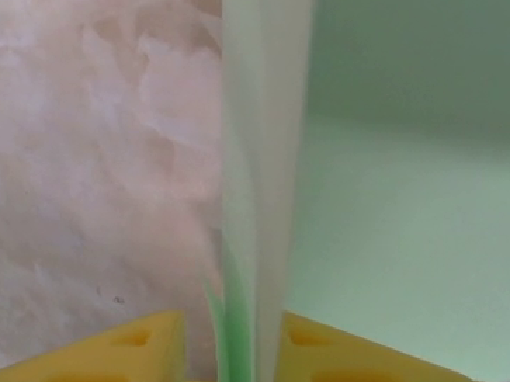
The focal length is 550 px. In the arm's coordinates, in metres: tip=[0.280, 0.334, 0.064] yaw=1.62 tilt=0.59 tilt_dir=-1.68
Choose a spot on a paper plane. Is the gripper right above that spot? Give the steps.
Paper plane: pixel (269, 136)
Going straight down, the gripper lands at: (338, 210)
Offset right in the image ≈ -0.019 m
Offset up in the image ≈ 0.015 m
Image right, in the arm's axes = (cos(yaw), sin(yaw)) = (cos(1.62), sin(1.62)) = (-0.049, 0.999)
Image up, in the arm's axes = (-sin(yaw), cos(yaw)) = (-0.999, -0.049)
Move = offset right × image right + offset up × image up = -0.019 × (-0.049, 0.999) + 0.015 × (-0.999, -0.049) = (-0.014, -0.020) m
Goal = tip + move = (0.280, 0.334) + (-0.014, -0.020) = (0.266, 0.314) m
Length of the move = √((-0.014)² + (-0.020)²) = 0.024 m
Lined up (within 0.02 m)? 0.024 ≥ 0.02, so no
